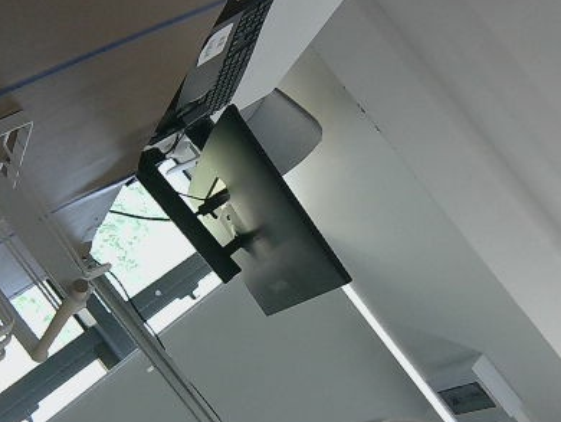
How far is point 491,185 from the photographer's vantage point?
245.4cm

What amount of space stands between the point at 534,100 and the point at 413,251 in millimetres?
783

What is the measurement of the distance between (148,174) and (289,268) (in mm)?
308

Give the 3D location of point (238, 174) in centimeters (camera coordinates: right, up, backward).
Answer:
(-6.9, 5.8, -108.1)

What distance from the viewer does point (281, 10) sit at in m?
1.257

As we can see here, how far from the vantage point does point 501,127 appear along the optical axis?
8.050 ft

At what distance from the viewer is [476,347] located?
258.8 cm

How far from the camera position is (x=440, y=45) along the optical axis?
2491 millimetres

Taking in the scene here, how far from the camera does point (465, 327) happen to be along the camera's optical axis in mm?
2575

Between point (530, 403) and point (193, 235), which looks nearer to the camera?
point (193, 235)

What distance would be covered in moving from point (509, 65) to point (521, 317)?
100.8 cm

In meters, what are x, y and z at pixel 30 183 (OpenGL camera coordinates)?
(-0.296, 0.032, -0.790)

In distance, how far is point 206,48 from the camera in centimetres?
93.0

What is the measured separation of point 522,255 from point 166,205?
1.621 m

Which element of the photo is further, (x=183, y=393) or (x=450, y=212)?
(x=450, y=212)

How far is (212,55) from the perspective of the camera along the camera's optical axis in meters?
0.978

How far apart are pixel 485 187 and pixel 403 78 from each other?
495mm

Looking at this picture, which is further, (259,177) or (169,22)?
(259,177)

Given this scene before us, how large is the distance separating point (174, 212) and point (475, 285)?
5.052 ft

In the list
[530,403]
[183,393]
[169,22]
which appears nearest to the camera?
[169,22]

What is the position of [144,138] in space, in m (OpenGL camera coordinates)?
(-0.194, 0.102, -0.953)

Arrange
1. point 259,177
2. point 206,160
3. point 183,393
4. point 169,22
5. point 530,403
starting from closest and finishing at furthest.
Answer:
point 169,22 < point 259,177 < point 206,160 < point 183,393 < point 530,403

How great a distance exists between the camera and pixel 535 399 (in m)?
2.515
